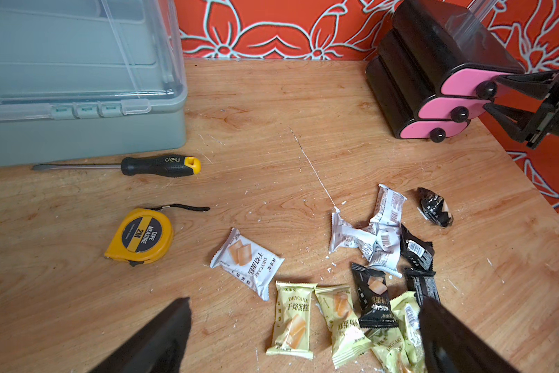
After a pan to centre the yellow tape measure that goes twice as far as needed, on which side of centre does the yellow tape measure end up, right or left? Answer: right
To line the yellow tape measure up horizontally with the white packet at (246,261) in the image, which way should it not slide, left or right? Answer: left
Project the centers of the white packet at (246,261) and the black packet at (433,208) onto the image's horizontal axis. Which end of the resulting interval, left or right, comes from the black packet at (433,208)? Answer: right
